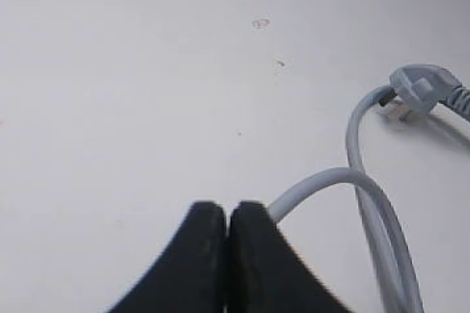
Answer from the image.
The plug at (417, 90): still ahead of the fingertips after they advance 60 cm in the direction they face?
no
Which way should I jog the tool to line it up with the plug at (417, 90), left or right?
I'd say right.
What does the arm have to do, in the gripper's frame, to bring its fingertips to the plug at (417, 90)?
Shift 13.5 cm right, 6.9 cm down and 30.4 cm forward.
